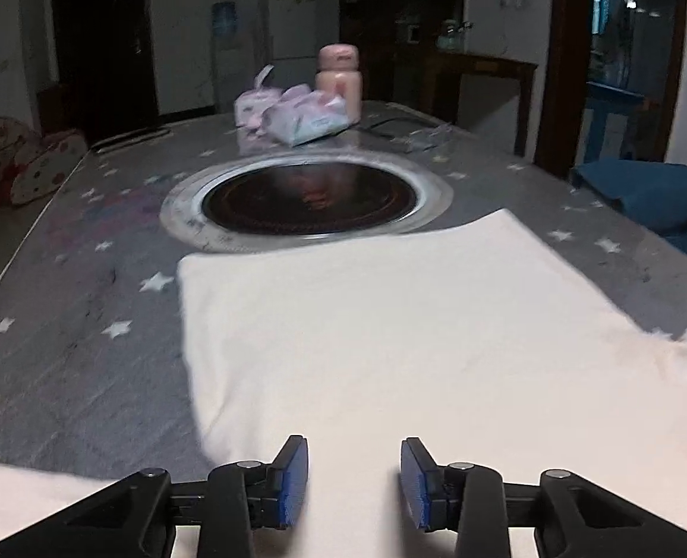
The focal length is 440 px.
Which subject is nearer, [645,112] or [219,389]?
[219,389]

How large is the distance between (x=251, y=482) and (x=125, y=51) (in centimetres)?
490.5

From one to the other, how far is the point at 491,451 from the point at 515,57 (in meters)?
2.75

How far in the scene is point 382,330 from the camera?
0.836ft

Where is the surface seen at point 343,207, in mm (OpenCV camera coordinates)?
(0, -73, 445)

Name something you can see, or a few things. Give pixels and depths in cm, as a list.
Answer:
- grey table (55, 350): 25.3 cm
- round dark cooktop (308, 198): 46.6 cm
- pink bottle (339, 79): 71.9 cm
- white fridge (293, 20): 384.8 cm

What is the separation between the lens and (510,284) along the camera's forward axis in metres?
0.30

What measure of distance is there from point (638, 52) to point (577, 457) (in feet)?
13.44

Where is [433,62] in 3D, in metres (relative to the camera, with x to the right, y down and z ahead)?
(0.434, -1.093, 1.994)

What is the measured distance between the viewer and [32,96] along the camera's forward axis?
2.97 m

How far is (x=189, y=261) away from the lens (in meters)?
0.32

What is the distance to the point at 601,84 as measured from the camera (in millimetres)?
2503

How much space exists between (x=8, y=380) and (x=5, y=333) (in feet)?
0.22

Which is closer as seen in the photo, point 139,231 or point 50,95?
point 139,231

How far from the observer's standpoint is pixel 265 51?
4.09m

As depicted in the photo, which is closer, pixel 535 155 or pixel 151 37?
pixel 535 155

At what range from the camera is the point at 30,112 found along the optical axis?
2938 millimetres

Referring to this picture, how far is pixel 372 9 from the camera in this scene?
3875 mm
